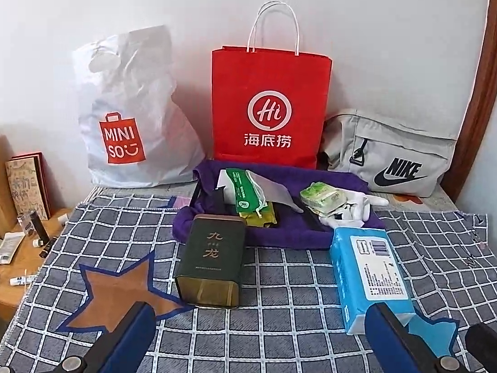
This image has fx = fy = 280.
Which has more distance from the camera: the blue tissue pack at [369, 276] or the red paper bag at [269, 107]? The red paper bag.
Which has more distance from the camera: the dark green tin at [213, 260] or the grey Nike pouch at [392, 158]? The grey Nike pouch.
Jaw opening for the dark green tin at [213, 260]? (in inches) Approximately 3.1 inches.
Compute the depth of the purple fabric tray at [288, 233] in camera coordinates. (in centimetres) Approximately 43.8 centimetres.
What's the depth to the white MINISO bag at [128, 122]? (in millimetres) Approximately 425 millimetres.
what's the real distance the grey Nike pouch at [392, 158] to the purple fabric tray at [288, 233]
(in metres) Approximately 0.329 metres.
